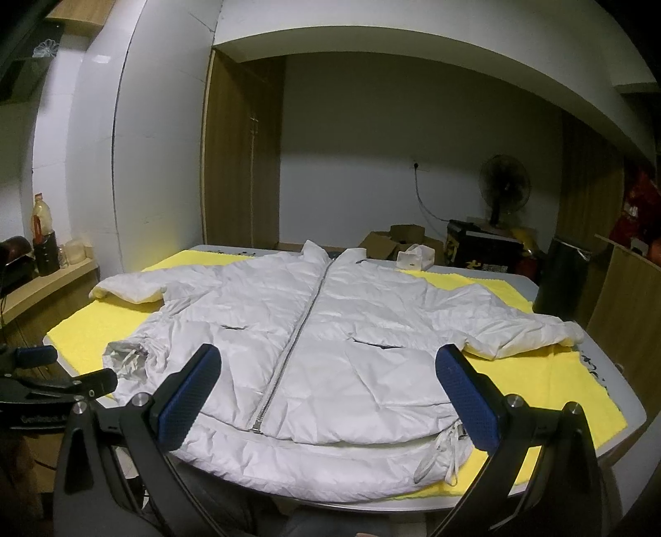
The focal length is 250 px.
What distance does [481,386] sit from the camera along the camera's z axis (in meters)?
0.070

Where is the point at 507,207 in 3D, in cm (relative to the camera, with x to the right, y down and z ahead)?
(131.0, -46.8, 149.6)

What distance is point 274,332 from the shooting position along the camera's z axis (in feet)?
1.394

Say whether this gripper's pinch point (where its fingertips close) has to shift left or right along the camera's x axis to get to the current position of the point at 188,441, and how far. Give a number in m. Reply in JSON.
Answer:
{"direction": "left", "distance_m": 0.155}

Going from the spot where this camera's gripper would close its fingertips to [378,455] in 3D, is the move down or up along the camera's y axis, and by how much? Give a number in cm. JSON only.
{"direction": "down", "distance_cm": 16.2}

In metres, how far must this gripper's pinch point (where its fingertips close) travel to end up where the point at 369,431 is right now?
0.169

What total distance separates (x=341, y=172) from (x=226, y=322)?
187.6cm

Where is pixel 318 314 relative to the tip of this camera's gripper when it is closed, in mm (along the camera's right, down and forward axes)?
(-24, 51, 364)

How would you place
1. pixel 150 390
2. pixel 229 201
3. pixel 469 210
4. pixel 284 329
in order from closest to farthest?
pixel 150 390 < pixel 284 329 < pixel 229 201 < pixel 469 210

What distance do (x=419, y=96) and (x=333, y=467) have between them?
2.334 meters

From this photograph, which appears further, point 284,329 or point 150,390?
point 284,329

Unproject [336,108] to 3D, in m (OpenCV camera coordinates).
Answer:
(0.060, -1.369, 1.822)

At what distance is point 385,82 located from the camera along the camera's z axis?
1.666m

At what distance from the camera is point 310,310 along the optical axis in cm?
52.1

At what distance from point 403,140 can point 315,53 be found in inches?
44.72

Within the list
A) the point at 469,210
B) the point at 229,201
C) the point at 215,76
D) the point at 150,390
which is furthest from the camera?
the point at 469,210

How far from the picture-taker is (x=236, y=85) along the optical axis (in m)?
1.075

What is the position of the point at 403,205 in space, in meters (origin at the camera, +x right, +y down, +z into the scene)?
(0.630, -0.560, 2.060)

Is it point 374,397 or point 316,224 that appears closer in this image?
point 374,397

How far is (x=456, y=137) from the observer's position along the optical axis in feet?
5.707

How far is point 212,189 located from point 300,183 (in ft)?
3.668

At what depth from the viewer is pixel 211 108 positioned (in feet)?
3.068

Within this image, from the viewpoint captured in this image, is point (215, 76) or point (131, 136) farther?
point (215, 76)

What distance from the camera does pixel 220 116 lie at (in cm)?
102.9

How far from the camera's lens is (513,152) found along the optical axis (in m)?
1.645

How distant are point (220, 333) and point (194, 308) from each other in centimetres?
12.2

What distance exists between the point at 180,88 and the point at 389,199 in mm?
1775
